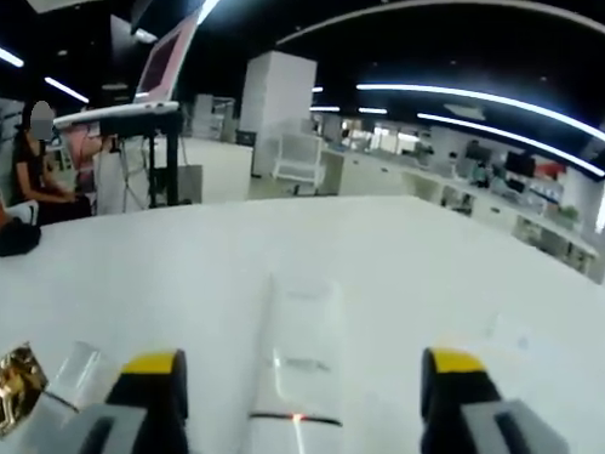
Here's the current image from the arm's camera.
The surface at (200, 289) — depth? 0.201 m
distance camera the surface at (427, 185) 2.634 m
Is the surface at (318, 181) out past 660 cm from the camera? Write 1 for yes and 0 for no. 0
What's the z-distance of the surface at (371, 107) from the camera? 4.807 m
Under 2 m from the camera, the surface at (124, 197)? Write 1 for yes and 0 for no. 1
